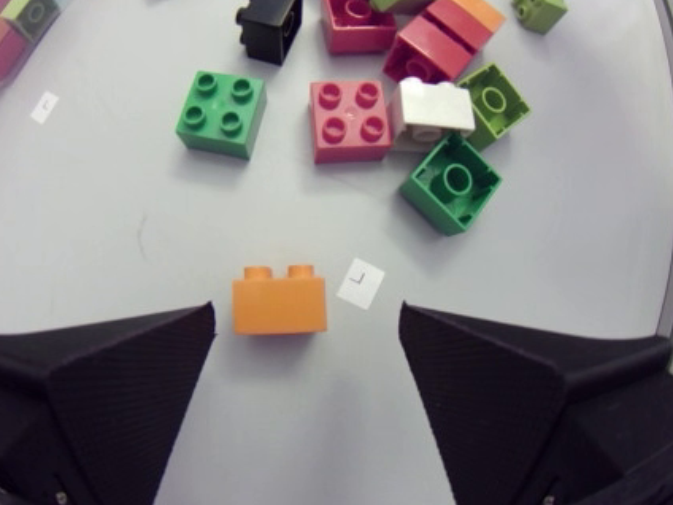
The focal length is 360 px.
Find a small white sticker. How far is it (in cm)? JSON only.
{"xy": [361, 285], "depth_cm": 15.2}
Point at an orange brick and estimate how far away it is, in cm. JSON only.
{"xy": [276, 302], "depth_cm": 11.8}
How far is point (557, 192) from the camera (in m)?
0.162
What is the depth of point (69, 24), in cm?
17.2
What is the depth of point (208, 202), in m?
0.156
